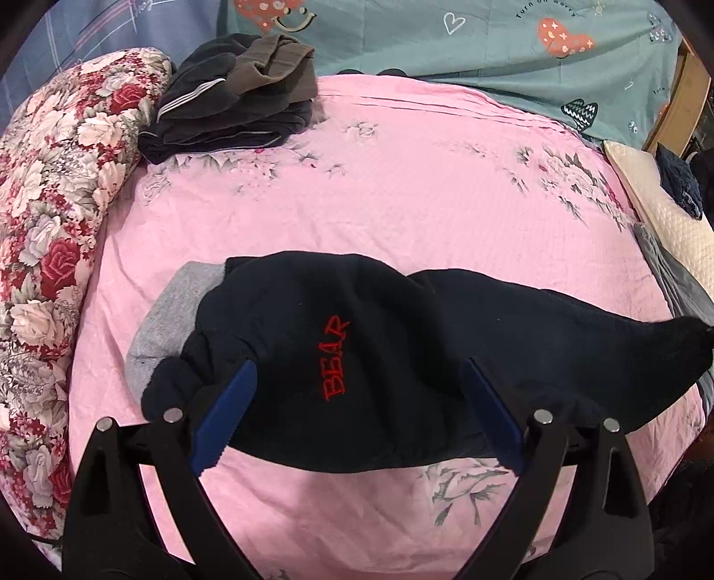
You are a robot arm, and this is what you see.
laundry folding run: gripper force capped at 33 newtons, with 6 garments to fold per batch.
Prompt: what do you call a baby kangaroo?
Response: a joey

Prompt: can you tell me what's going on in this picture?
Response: a gripper is held over a dark garment spread on a bed, with a pile of folded clothes and a bulky floral bundle nearby.

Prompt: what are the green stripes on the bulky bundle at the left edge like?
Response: it doesn't have green stripes, it's covered in red, pink and white flowers.

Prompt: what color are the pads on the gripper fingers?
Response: dark blue

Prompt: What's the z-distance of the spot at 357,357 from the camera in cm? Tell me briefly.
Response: The camera depth at the spot at 357,357 is 17.3 centimetres.

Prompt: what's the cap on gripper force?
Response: 33 newtons

